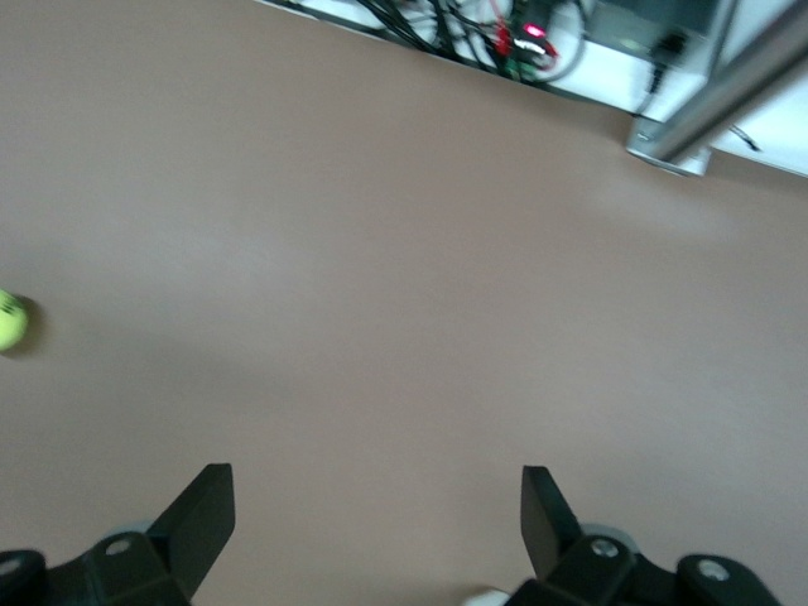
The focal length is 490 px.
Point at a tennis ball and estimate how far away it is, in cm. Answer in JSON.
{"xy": [13, 312], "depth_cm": 50.1}
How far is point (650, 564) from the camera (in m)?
0.106
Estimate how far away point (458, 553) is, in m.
0.497
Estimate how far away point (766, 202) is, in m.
0.515
